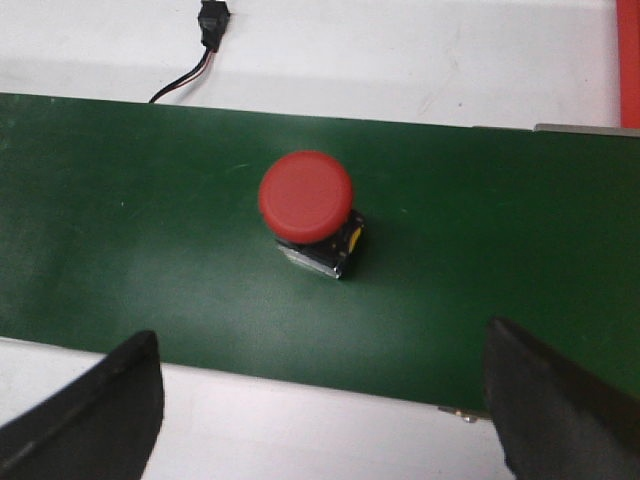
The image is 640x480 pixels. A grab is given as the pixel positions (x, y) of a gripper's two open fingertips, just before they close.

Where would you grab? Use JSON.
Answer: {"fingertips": [[248, 237], [376, 195]]}

